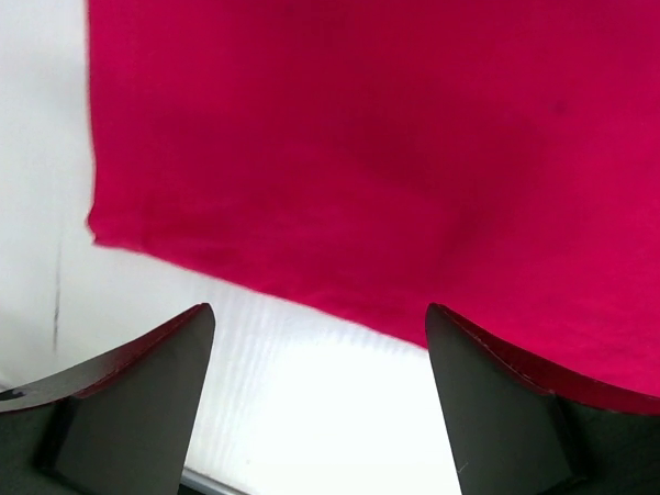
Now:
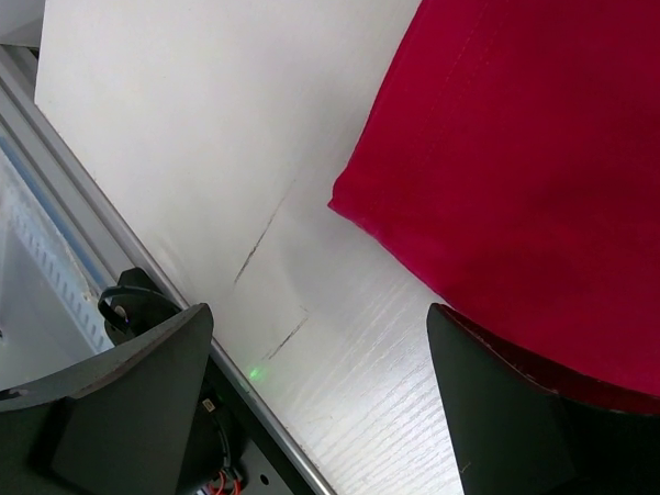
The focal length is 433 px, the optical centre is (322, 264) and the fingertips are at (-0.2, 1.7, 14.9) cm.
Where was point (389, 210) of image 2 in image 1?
[143, 226]
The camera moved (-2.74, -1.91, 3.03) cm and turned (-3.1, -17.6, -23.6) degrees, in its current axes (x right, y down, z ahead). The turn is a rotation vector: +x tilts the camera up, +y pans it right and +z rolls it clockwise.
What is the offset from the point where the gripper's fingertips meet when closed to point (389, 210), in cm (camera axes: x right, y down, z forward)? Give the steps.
Match in image 1: (143, 226)
Lens distortion: small
With the camera's turn undone = (143, 226) rotated by (3.1, 17.6, 23.6) degrees = (313, 167)
Parallax in x = 313 - 389 = -76 px
Pixels from centre = 313 - 322 = -9 px
Depth = (focal length * move right - pixels from centre * move ahead) / parallax = (433 * (-2.74) - (-9) * 3.03) / (-76) = (-1186.42 - (-27.27)) / (-76) = -1159.15 / (-76) = 15.3 cm
Right of the camera = (x - centre x) * depth / focal length = (389 - 322) * 15.3 / 433 = 2.4 cm
Down from the camera = (y - centre y) * depth / focal length = (210 - 264) * 15.3 / 433 = -1.9 cm
From the fingertips = (right, down, depth) - fingertips = (2.4, -1.9, 15.3) - (-0.2, 1.7, 14.9) = (2.6, -3.6, 0.4) cm
Between the fingers? no
